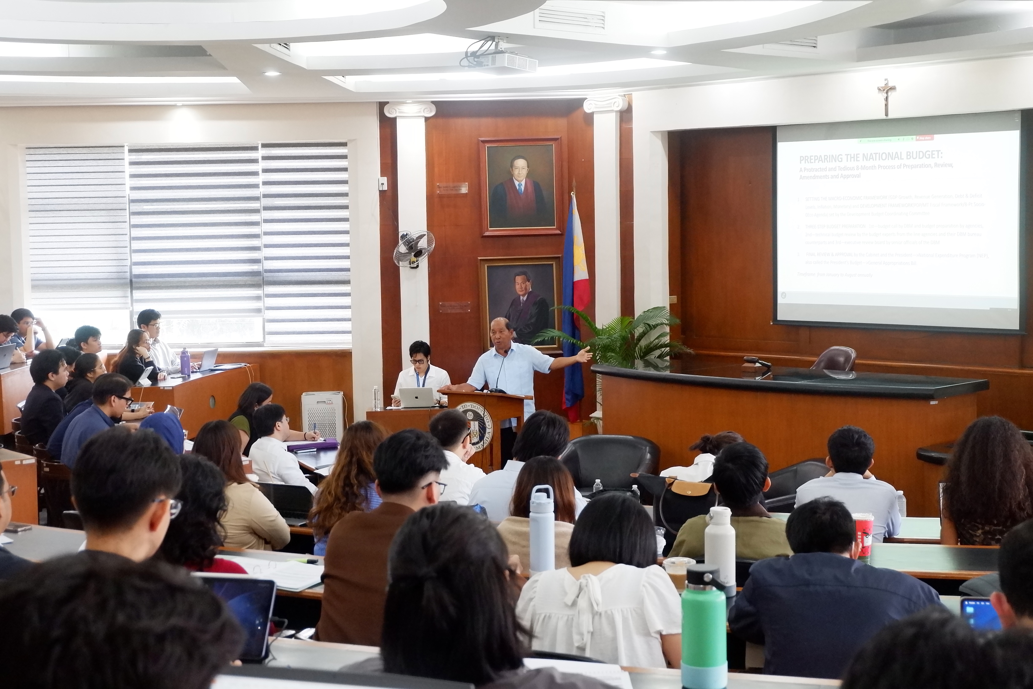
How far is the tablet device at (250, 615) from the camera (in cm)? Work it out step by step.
Opposite edges: (242, 574), (243, 662)
Real size ≈ 19.8 cm
Size in the image = sqrt((243 - 242)^2 + (662 - 574)^2) = 88 px
Focal length ≈ 1520 px
Depth = focal length * real size / size in the image = 1520 * 19.8 / 88 = 342.0 cm
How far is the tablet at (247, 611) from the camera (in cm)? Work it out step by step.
Opposite edges: (245, 574), (245, 662)
Real size ≈ 20.0 cm
Size in the image = 662 - 574 = 88 px
Depth = focal length * real size / size in the image = 1520 * 20.0 / 88 = 345.5 cm
